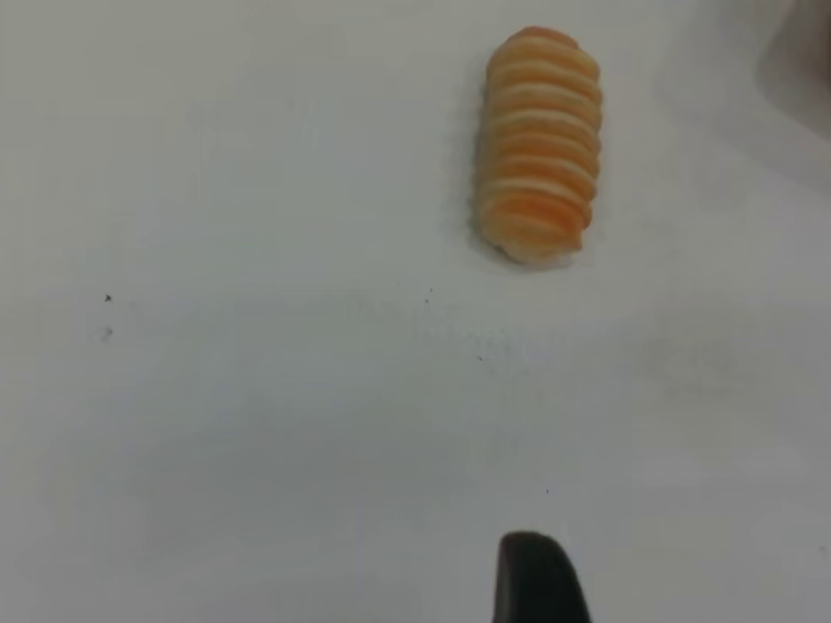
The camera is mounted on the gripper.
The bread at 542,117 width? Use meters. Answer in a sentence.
The span of the bread at 542,117 from edge to edge is 0.062 m.

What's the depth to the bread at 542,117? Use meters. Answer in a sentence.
The bread at 542,117 is at a depth of 0.503 m.

